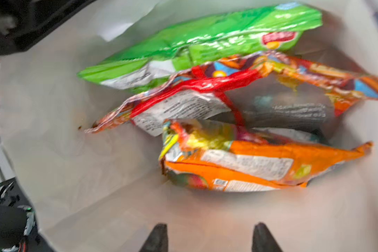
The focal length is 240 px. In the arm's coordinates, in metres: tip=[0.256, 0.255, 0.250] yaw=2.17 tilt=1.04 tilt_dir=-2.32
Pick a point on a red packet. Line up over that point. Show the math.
Red packet: at (201, 82)
Spot straight below the gripper: (280, 246)
Gap right in the image ≈ -0.016 m
Gap up in the image ≈ 0.091 m
Image right, in the arm's axes = (cos(yaw), sin(yaw)) = (cos(2.17), sin(2.17)) = (-0.564, 0.826)
Image up, in the arm's axes = (-sin(yaw), cos(yaw)) = (-0.826, -0.564)
Move = gap right * image right + gap up * image up = -0.016 * (-0.564, 0.826) + 0.091 * (-0.826, -0.564) = (-0.066, -0.065) m
New position = tip + move = (0.256, 0.255) + (-0.066, -0.065) = (0.190, 0.190) m
Distance to move = sqrt((-0.066)^2 + (-0.065)^2) = 0.093 m
Lined up before the move (within 0.02 m)? 0.093 >= 0.02, so no
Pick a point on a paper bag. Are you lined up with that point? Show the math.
Paper bag: at (49, 119)
Spot straight below the gripper: (280, 246)
Gap right in the image ≈ -0.120 m
Gap up in the image ≈ 0.069 m
Image right, in the arm's axes = (cos(yaw), sin(yaw)) = (cos(2.17), sin(2.17)) = (-0.564, 0.826)
Image up, in the arm's axes = (-sin(yaw), cos(yaw)) = (-0.826, -0.564)
Move = gap right * image right + gap up * image up = -0.120 * (-0.564, 0.826) + 0.069 * (-0.826, -0.564) = (0.011, -0.138) m
New position = tip + move = (0.256, 0.255) + (0.011, -0.138) = (0.267, 0.117) m
Distance to move = sqrt(0.011^2 + (-0.138)^2) = 0.138 m
Lined up (within 0.02 m)? 0.138 >= 0.02, so no
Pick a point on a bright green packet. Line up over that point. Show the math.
Bright green packet: at (201, 39)
Spot straight below the gripper: (280, 246)
Gap right in the image ≈ -0.007 m
Gap up in the image ≈ 0.104 m
Image right, in the arm's axes = (cos(yaw), sin(yaw)) = (cos(2.17), sin(2.17)) = (-0.564, 0.826)
Image up, in the arm's axes = (-sin(yaw), cos(yaw)) = (-0.826, -0.564)
Move = gap right * image right + gap up * image up = -0.007 * (-0.564, 0.826) + 0.104 * (-0.826, -0.564) = (-0.082, -0.064) m
New position = tip + move = (0.256, 0.255) + (-0.082, -0.064) = (0.174, 0.191) m
Distance to move = sqrt((-0.082)^2 + (-0.064)^2) = 0.104 m
Lined up before the move (within 0.02 m)? 0.104 >= 0.02, so no
